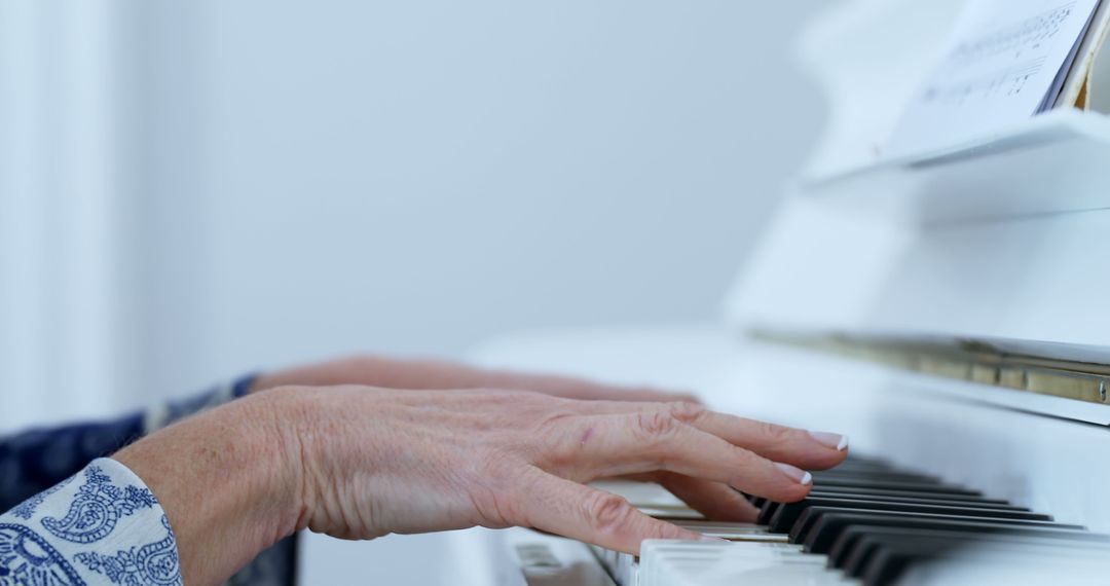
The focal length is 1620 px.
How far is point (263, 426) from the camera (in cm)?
56.4
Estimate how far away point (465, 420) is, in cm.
56.8
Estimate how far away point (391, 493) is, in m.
0.550
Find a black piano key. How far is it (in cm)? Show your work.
Position in the image: (842, 518)
Edge pixels: (792, 527), (1081, 527)
Apparent span = 1081 - 792 = 289 px
Physical span ≈ 9.3 cm
Distance = focal length × physical span / apparent span = 1620 × 9.3 / 289 = 52.1 cm
